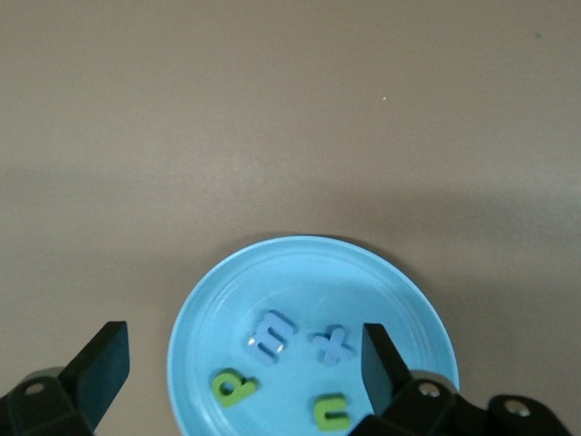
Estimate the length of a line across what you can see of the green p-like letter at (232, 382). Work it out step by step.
Actual span ≈ 2.6 cm
Edge pixels: (225, 370), (242, 400)
Span in the image = √((242 - 225)² + (400 - 370)²) = 34 px
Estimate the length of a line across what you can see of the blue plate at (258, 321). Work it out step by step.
Actual span ≈ 18.8 cm
Edge pixels: (172, 335), (447, 335)
Span in the image = 447 - 172 = 275 px
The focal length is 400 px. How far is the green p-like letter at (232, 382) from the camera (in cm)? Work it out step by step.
Depth = focal length · actual span / span in the image = 400 · 2.6 / 34 = 30.6 cm
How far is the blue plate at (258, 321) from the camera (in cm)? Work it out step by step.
Depth = focal length · actual span / span in the image = 400 · 18.8 / 275 = 27.3 cm
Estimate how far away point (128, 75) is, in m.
0.318
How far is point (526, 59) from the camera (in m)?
0.271
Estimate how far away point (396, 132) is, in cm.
28.5
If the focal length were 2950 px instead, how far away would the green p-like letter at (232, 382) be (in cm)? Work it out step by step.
Depth = focal length · actual span / span in the image = 2950 · 2.6 / 34 = 225.6 cm
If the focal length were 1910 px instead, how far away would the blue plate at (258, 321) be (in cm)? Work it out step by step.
Depth = focal length · actual span / span in the image = 1910 · 18.8 / 275 = 130.6 cm
